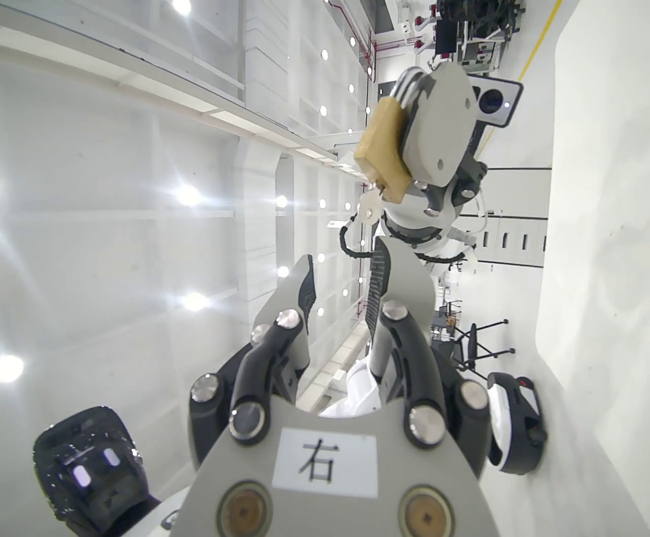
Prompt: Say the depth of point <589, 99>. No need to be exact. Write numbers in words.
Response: One foot

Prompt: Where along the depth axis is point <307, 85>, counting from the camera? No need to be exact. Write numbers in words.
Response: Seventeen feet

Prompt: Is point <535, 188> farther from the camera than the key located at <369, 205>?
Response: Yep

